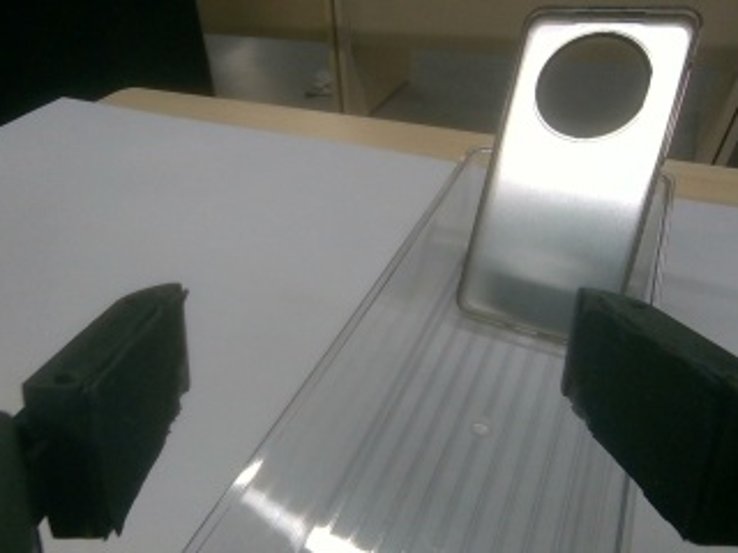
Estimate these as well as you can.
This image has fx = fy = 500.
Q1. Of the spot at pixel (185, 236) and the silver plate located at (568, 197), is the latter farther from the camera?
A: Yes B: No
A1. B

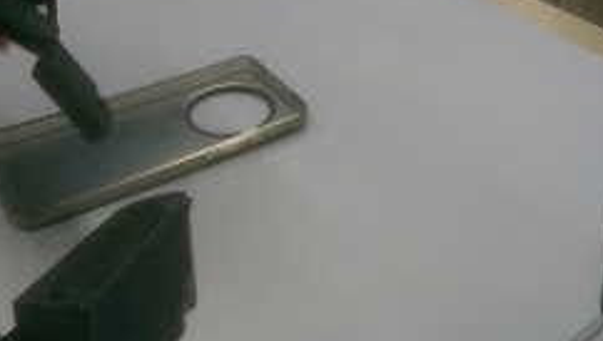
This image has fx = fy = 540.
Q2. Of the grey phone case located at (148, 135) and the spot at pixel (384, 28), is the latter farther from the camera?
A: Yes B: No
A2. A

